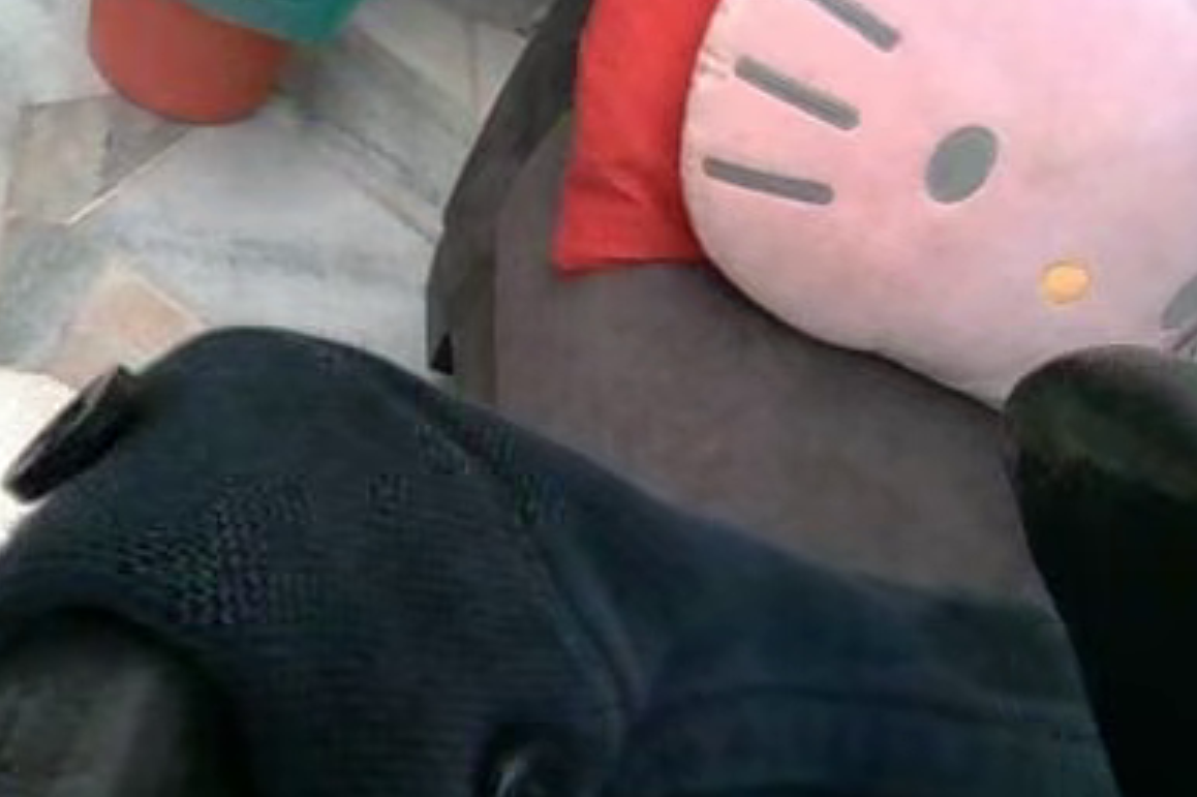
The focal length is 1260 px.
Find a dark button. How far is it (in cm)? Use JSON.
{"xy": [85, 429], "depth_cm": 7.4}
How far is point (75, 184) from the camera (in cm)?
118.0
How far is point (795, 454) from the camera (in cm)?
74.1
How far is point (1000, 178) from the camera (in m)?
0.692
